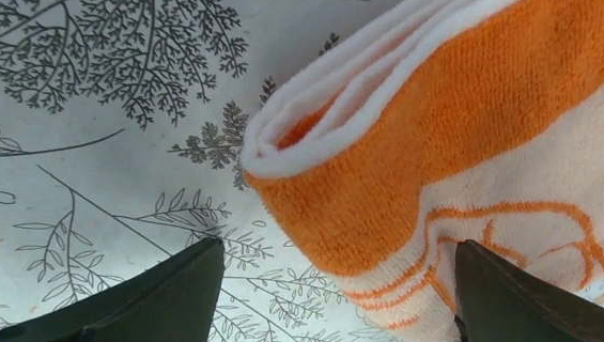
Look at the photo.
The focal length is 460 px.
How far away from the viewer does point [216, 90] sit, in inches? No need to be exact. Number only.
5
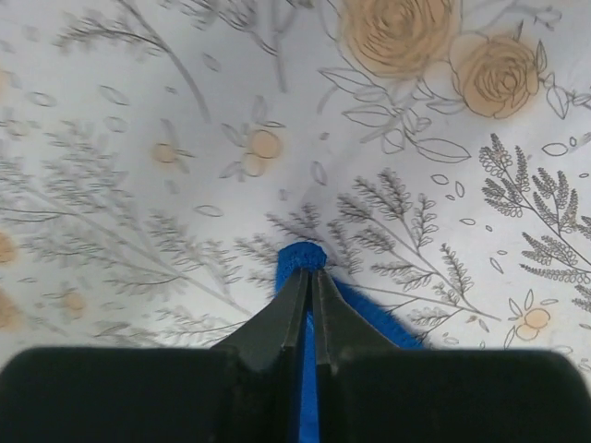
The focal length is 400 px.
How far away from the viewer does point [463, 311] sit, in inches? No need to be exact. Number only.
7
